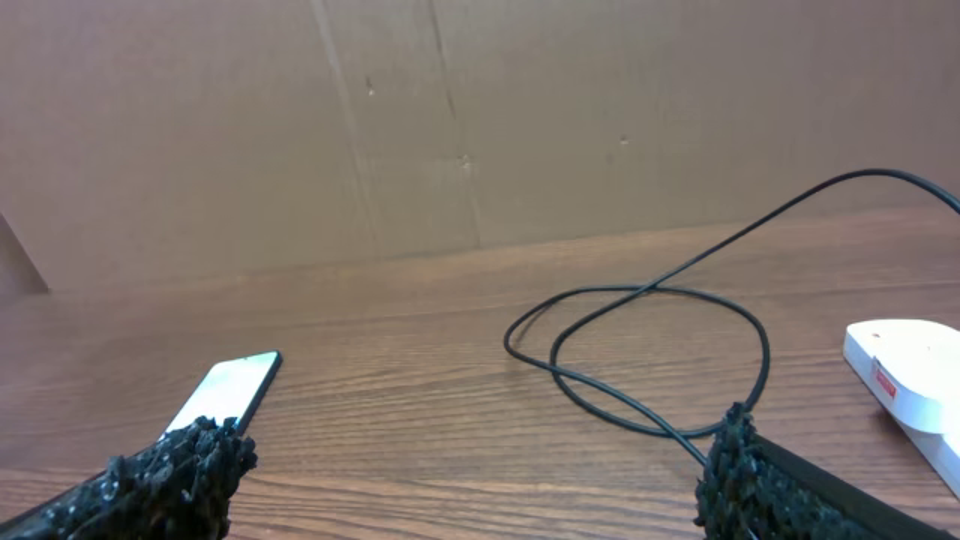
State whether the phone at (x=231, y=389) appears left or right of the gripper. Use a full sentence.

In the photo, the phone at (x=231, y=389) is found to the left of the gripper.

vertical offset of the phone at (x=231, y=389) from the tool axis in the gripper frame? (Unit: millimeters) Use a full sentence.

In the gripper frame, the vertical correction needed to align with the phone at (x=231, y=389) is 221 mm down.

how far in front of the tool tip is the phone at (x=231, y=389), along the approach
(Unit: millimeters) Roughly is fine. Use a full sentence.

In the gripper's forward direction, the gap from the tips to the phone at (x=231, y=389) measures 293 mm.

